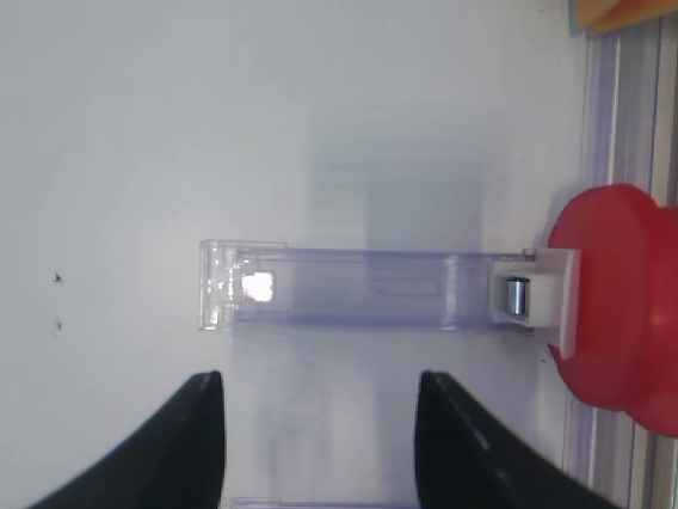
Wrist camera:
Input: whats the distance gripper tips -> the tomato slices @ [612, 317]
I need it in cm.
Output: The gap from the gripper tips to the tomato slices @ [612, 317] is around 12.2 cm.
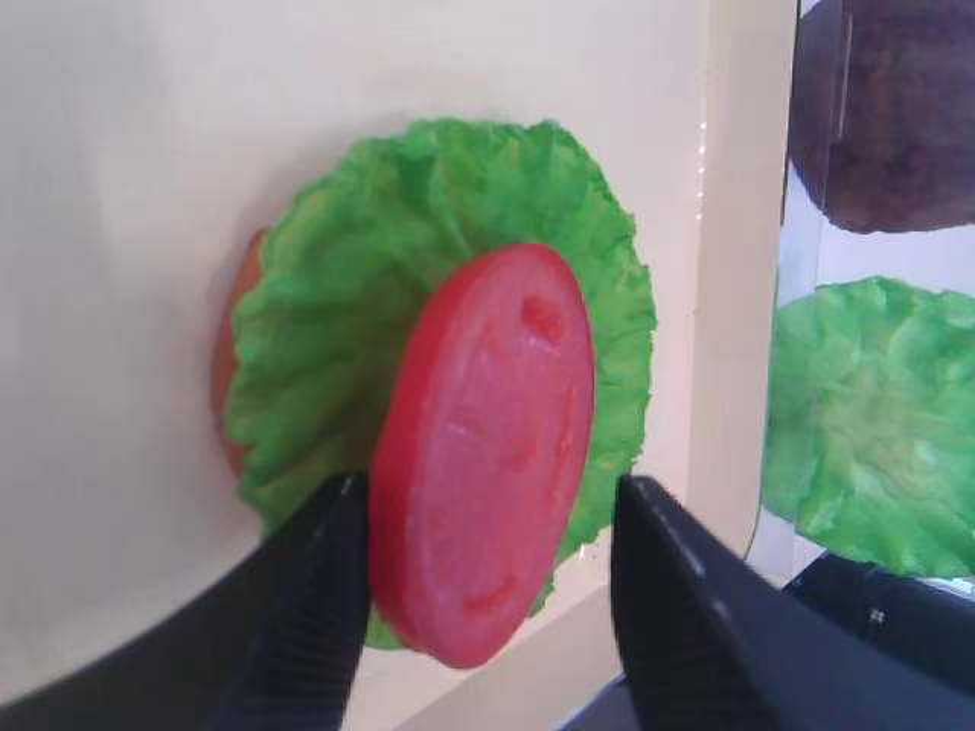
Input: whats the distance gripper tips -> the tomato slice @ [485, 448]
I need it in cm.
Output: The gap from the gripper tips to the tomato slice @ [485, 448] is around 0.9 cm.
